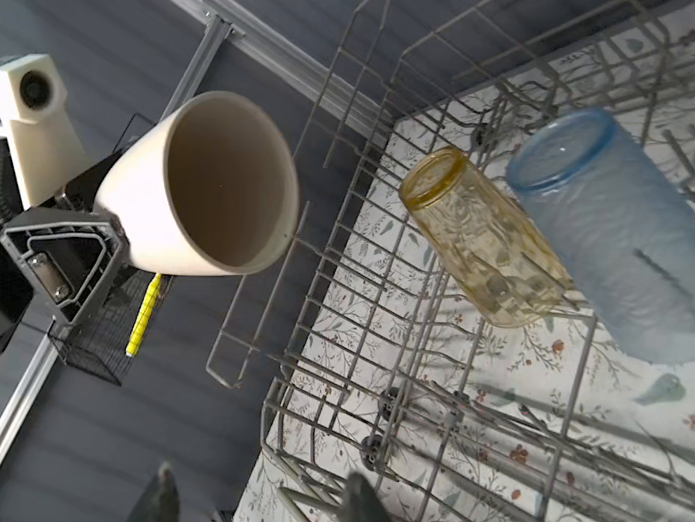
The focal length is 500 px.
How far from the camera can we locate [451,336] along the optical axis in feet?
1.975

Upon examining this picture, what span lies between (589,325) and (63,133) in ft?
1.418

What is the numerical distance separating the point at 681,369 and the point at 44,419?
31.37 inches

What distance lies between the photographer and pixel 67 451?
76.0 cm

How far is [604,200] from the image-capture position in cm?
29.9

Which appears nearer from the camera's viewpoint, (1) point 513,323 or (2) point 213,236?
(2) point 213,236

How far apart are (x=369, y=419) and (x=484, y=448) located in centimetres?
19.3

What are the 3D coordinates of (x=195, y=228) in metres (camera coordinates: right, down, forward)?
(-0.084, -0.017, 0.263)

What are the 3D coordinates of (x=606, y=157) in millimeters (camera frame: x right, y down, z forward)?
(134, -53, 293)

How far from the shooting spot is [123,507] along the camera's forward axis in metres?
0.806

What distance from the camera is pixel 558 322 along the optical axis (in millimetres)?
497

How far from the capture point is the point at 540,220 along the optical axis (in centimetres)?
32.5

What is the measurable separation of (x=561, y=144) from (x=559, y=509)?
261mm

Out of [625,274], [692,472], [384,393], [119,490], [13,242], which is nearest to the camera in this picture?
[13,242]

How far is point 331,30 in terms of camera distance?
827 millimetres

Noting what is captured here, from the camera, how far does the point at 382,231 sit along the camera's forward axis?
2.727 ft

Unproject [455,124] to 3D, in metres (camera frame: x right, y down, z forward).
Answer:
(0.157, -0.196, 0.789)

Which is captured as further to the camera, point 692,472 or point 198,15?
point 198,15

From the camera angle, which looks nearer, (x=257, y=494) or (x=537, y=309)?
(x=537, y=309)

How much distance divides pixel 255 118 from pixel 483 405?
34.9cm

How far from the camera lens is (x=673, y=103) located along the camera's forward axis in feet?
1.621

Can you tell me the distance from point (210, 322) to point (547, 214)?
673mm

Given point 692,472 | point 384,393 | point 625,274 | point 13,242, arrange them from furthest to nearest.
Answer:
point 384,393 → point 692,472 → point 625,274 → point 13,242
